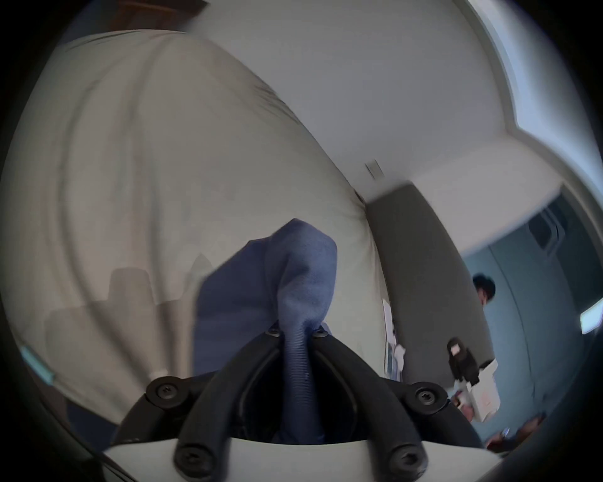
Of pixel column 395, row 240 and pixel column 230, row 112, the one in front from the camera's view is pixel column 230, row 112.
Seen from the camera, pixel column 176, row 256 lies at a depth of 7.6 inches.
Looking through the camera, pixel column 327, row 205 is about 27.7 inches away.
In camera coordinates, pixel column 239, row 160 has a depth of 14.8 inches.
